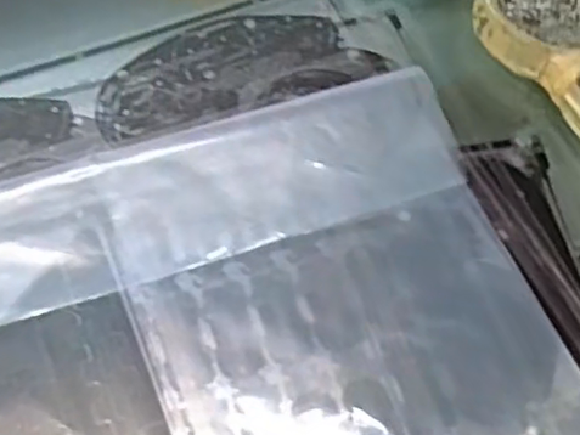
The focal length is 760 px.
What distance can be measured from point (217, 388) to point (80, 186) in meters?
0.114

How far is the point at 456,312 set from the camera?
1.091 ft

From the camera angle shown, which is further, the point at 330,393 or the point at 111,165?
the point at 111,165

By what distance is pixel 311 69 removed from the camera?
1.328 feet

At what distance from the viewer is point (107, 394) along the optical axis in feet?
0.969

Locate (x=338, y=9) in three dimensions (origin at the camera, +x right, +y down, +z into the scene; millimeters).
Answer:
(24, -110, 430)

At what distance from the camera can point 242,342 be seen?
0.313 meters

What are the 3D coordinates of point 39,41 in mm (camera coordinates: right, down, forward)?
(-162, -112, 489)

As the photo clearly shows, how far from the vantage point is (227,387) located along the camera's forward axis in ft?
0.993

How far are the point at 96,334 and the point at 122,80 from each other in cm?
14.2

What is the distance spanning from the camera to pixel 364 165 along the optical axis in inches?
14.29

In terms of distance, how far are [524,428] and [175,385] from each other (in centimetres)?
13.9

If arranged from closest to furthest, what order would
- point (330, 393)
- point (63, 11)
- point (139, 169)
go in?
point (330, 393) < point (139, 169) < point (63, 11)

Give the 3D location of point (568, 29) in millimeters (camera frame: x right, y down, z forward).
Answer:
(143, -96, 431)

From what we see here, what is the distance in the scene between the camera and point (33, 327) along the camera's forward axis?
0.306 metres

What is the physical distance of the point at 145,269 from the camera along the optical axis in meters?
0.328

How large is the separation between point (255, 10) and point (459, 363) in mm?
220

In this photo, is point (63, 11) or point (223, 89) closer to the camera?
point (223, 89)

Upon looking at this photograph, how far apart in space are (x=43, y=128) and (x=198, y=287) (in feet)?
0.380

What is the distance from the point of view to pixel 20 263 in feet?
1.049

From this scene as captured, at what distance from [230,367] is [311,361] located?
34mm

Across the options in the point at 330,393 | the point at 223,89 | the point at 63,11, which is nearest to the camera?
the point at 330,393
